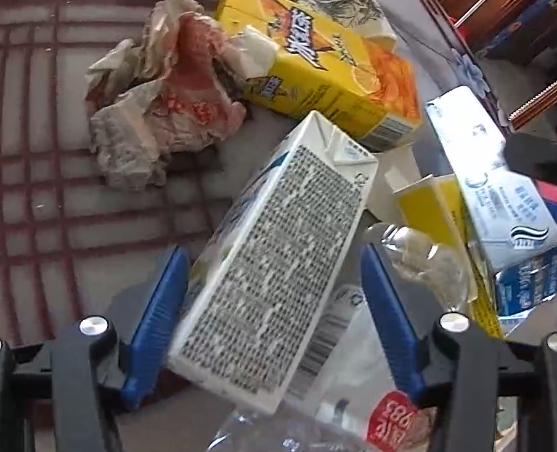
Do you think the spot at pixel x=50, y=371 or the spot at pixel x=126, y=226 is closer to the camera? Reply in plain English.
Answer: Measured from the camera, the closer of the spot at pixel x=50, y=371 and the spot at pixel x=126, y=226 is the spot at pixel x=50, y=371.
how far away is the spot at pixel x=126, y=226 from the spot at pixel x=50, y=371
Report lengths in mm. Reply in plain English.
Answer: The estimated distance from the spot at pixel x=126, y=226 to the spot at pixel x=50, y=371 is 91mm.
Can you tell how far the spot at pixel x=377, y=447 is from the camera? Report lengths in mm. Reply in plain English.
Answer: The camera sees the spot at pixel x=377, y=447 at a depth of 116mm.
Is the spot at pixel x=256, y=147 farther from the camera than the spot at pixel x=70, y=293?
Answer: Yes.
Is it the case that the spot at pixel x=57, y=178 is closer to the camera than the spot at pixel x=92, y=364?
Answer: No.
